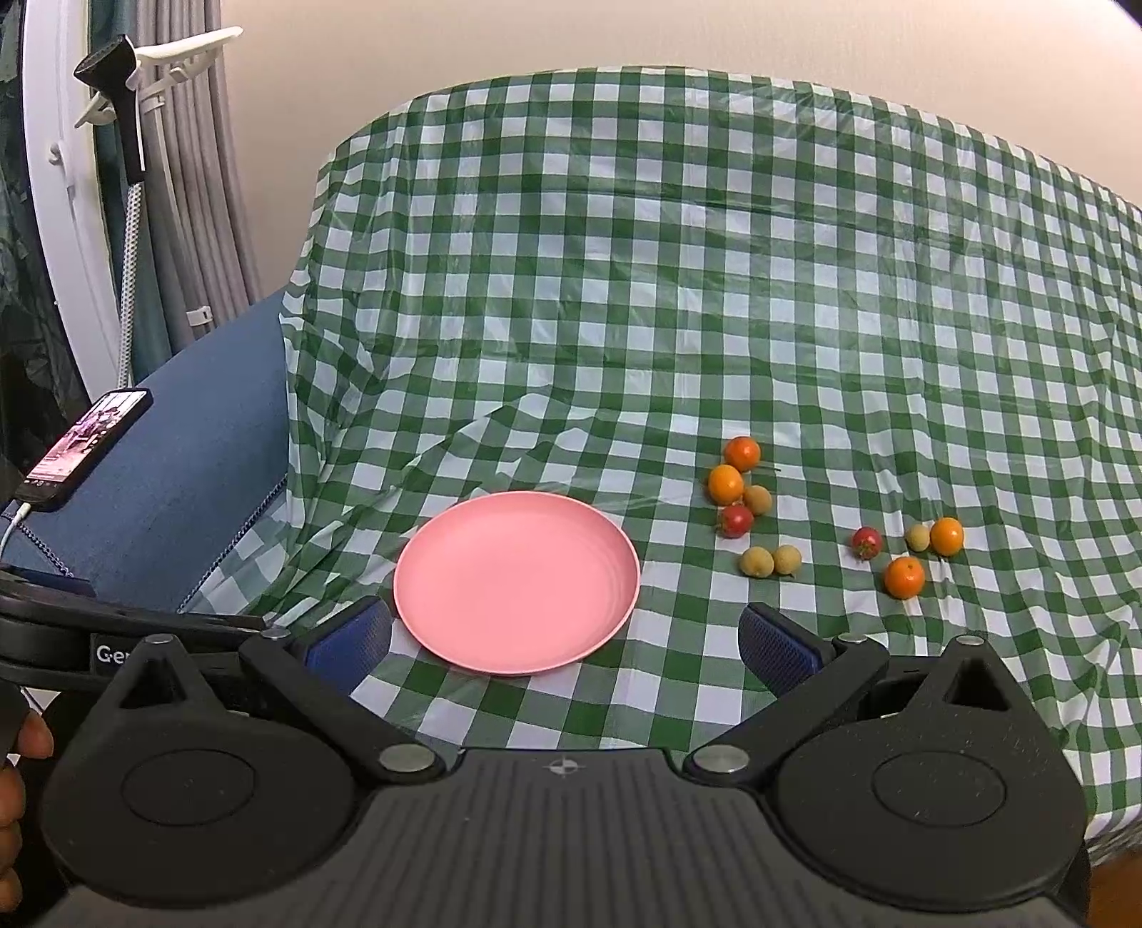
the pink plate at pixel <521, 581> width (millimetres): 196
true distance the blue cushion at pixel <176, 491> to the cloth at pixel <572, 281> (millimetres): 518
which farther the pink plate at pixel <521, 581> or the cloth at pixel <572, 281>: cloth
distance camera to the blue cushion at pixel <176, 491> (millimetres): 353
